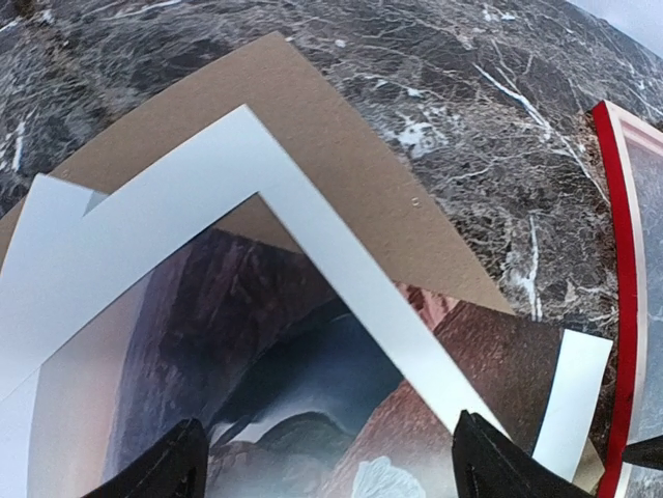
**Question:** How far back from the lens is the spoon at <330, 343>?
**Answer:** Not in frame

**Question:** Does the surface at <154, 268> sit beyond the 41 centimetres mark from the camera? Return a boolean.
**Answer:** False

**Question:** Give a pixel on a plain brown backing board, and its distance along the optical axis in cm.
**Answer:** <311, 125>, 19.8 centimetres

**Question:** Quick one: depth of the surface at <296, 94>?
**Answer:** About 20.2 centimetres

